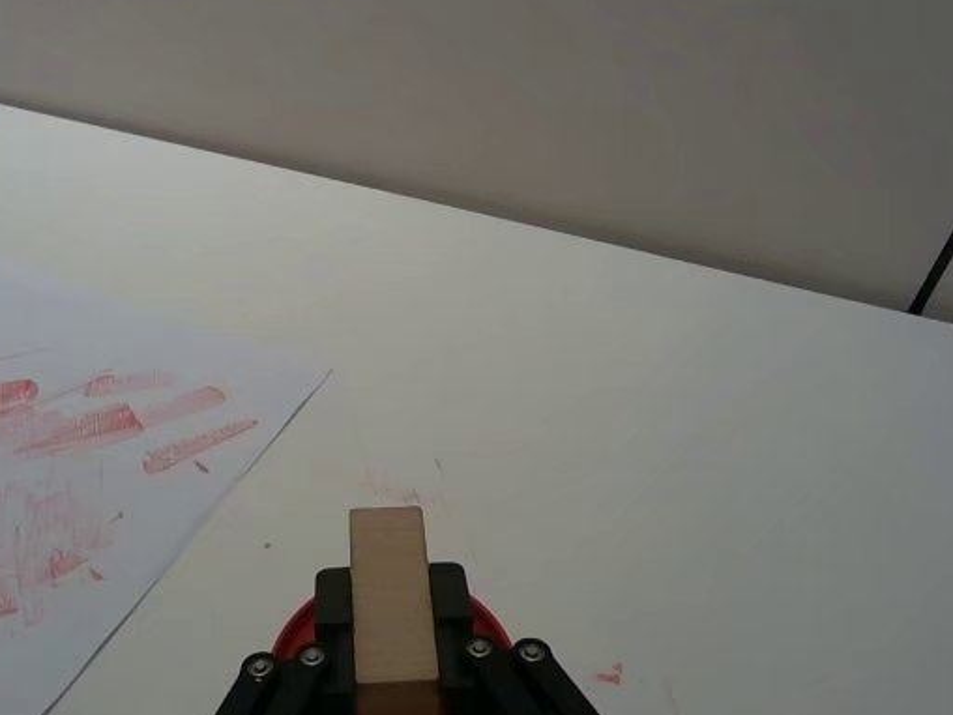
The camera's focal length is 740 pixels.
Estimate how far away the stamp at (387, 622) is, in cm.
14.8
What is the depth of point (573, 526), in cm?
23.2
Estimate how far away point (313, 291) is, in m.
0.324
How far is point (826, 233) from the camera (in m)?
0.329
